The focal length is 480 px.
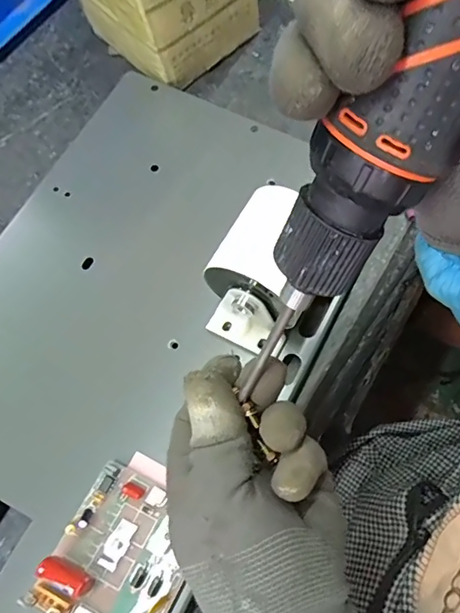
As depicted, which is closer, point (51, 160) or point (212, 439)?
point (212, 439)

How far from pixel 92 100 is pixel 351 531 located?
16.45 inches

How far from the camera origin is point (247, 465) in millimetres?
213

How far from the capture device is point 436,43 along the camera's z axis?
11.2cm

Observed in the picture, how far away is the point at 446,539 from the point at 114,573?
0.186 meters

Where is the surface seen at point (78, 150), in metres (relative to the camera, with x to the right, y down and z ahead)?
(-0.113, -0.119, 0.399)

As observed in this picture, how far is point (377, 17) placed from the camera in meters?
0.106

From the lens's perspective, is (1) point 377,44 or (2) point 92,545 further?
(2) point 92,545

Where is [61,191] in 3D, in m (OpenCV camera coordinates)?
(-0.121, -0.084, 0.384)

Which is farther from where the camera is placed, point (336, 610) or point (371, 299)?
point (371, 299)

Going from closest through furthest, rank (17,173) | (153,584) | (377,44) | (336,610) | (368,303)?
(377,44) < (336,610) < (153,584) < (368,303) < (17,173)

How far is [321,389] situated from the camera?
0.318 metres

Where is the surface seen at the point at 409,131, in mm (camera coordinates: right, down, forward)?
(48, -46, 124)

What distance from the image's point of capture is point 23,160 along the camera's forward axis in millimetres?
418

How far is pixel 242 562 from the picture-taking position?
0.193 m

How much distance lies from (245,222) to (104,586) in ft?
0.700

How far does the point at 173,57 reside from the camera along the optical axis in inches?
15.64

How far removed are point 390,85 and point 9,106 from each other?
15.82 inches

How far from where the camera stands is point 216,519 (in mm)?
200

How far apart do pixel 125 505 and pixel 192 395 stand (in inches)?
4.17

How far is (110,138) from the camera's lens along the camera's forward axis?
40.1cm

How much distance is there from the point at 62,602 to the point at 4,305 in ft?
0.658

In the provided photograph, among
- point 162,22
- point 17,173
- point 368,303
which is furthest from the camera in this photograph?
point 17,173
